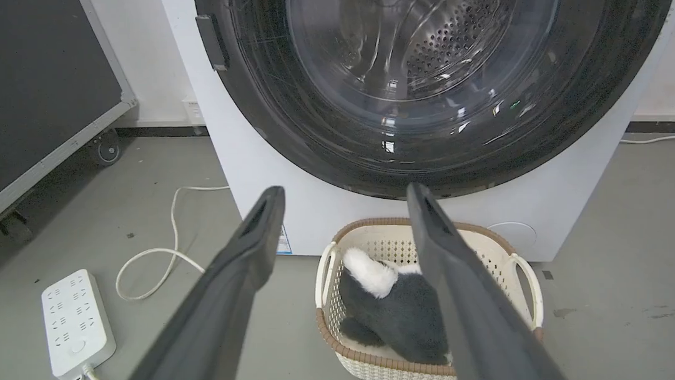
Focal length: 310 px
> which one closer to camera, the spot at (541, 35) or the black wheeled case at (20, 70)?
the spot at (541, 35)
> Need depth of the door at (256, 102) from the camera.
39.4 centimeters
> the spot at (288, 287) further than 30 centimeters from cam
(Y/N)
Y
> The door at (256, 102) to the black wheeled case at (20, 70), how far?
75.7 centimeters
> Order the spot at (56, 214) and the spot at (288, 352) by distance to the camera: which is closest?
the spot at (288, 352)
